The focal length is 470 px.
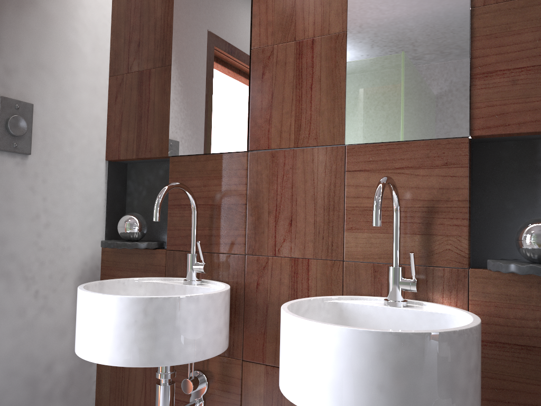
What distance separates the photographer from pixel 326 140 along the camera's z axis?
4.32 ft

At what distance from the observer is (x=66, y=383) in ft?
5.27

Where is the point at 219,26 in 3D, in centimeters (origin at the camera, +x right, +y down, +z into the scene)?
(-17, -57, 152)

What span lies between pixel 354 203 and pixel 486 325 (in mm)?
434

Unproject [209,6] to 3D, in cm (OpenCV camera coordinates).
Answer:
(-20, -65, 154)

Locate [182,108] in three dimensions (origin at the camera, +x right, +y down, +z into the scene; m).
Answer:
(-0.30, -0.32, 1.58)

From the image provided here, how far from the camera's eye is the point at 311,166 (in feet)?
4.39

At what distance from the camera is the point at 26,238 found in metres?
1.48

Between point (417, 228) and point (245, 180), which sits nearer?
point (417, 228)

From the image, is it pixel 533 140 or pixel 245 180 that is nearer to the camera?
pixel 533 140

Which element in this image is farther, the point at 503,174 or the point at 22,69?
the point at 22,69

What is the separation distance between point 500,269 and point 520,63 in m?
0.48

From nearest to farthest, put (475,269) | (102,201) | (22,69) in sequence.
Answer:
(475,269)
(22,69)
(102,201)

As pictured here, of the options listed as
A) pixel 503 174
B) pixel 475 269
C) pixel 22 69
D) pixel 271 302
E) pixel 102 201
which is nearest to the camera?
pixel 475 269

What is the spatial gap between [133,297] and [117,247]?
48cm

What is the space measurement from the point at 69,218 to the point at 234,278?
2.08 feet

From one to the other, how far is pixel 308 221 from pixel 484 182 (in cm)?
48

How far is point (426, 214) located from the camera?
1.18 metres

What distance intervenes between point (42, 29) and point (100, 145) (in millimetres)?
422

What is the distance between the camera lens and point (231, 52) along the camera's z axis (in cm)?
149

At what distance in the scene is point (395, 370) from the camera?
0.81 metres

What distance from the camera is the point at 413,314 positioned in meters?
1.10

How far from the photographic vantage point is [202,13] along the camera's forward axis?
5.11ft
